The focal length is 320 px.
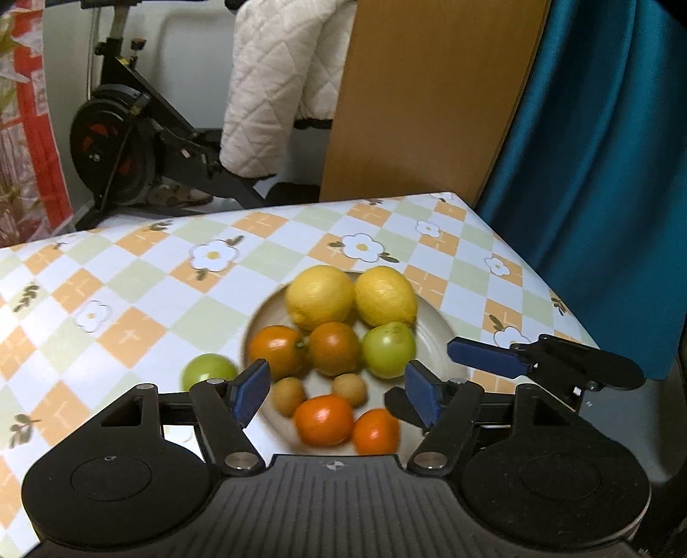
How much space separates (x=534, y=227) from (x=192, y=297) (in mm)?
602

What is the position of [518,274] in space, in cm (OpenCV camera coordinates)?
(27.2, -2.5, 42.7)

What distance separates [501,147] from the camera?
0.509 meters

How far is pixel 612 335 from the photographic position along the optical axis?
1.255 ft

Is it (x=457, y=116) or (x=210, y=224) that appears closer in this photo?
(x=210, y=224)

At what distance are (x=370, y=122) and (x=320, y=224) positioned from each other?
24.5 cm

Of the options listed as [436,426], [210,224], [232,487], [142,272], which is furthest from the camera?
[210,224]

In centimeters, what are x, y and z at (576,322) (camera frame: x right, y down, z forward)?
(35.6, 4.7, 38.0)

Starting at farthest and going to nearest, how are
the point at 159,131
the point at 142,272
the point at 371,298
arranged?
the point at 159,131
the point at 142,272
the point at 371,298

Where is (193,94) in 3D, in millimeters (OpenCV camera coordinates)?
(-569, -780, 1012)

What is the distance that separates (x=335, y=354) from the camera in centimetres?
24.3

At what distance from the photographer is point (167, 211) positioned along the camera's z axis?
1.156 metres

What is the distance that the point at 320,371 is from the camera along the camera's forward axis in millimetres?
254

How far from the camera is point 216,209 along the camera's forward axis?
3.994ft

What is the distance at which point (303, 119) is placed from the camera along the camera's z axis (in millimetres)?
697

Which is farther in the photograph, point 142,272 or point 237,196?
point 237,196

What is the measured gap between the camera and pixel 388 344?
0.809 feet

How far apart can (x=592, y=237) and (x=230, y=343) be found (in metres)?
0.566

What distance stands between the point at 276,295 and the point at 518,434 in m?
0.249

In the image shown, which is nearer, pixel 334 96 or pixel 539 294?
pixel 539 294

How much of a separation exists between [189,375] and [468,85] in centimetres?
57.6

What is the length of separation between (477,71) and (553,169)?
8.83 inches

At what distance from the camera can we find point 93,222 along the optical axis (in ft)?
3.342
